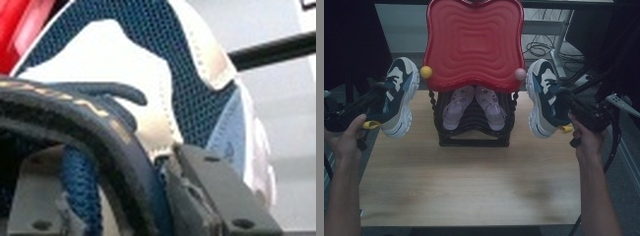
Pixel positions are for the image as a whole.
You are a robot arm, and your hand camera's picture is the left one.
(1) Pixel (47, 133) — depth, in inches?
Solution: I'd estimate 3.7 in.
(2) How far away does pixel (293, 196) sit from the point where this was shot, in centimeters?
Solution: Depth: 180.2 cm.
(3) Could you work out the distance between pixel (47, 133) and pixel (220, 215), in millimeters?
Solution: 34 mm or so.
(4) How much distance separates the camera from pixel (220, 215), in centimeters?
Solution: The depth is 8.2 cm.
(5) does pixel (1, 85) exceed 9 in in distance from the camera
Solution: no
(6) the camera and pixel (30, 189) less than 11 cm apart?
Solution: yes
